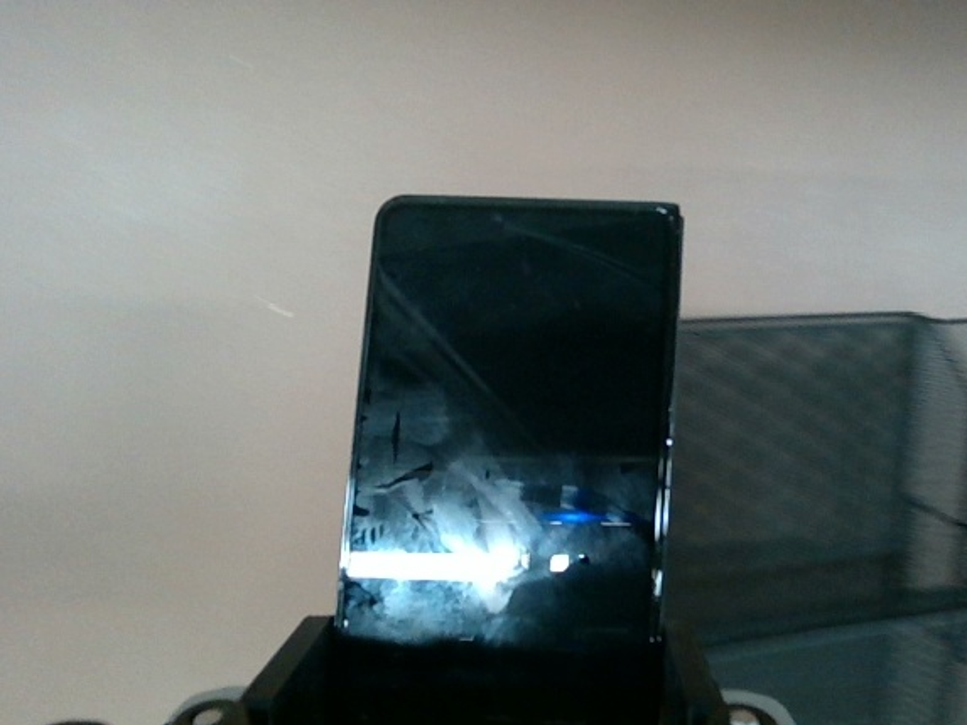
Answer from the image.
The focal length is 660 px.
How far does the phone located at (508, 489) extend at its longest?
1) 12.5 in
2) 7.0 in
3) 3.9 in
3
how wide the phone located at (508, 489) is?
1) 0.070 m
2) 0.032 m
1
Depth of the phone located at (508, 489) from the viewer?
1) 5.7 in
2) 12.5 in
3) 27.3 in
1
